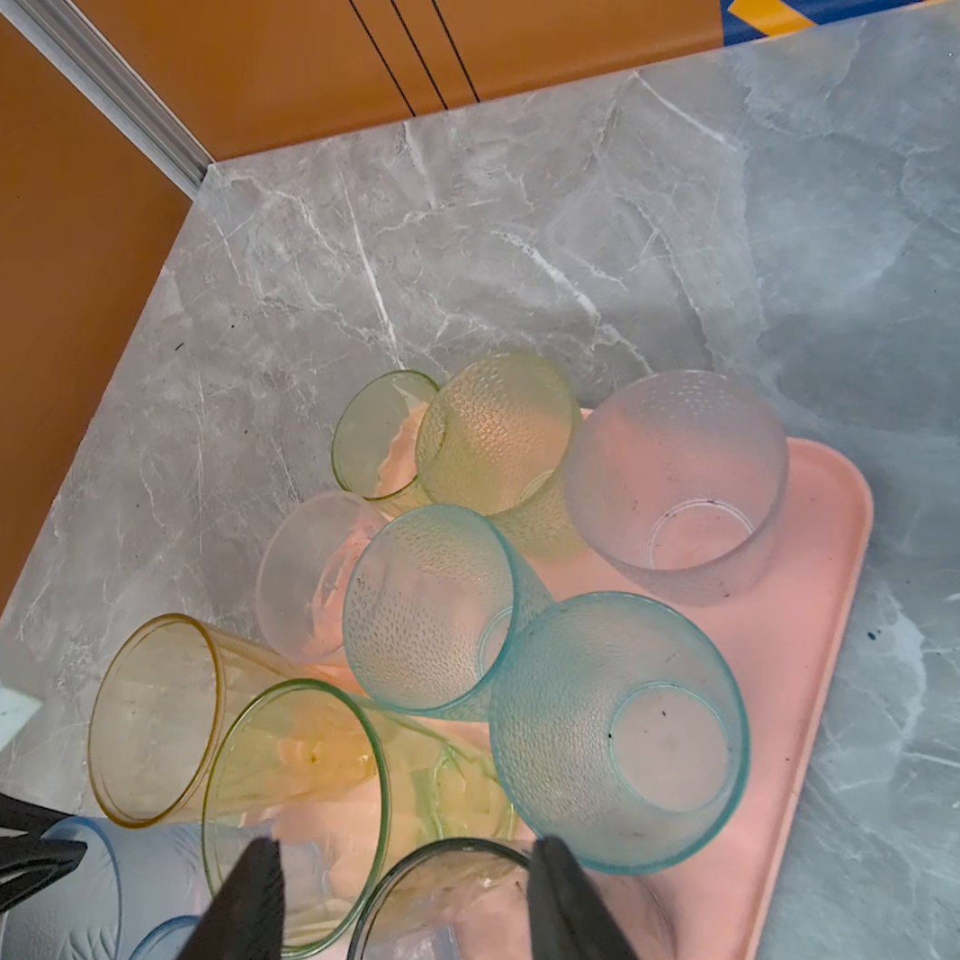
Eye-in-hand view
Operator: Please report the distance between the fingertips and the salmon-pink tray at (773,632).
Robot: approx 24.0 cm
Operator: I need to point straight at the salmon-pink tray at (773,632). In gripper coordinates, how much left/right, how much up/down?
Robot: right by 16.0 cm and down by 7.4 cm
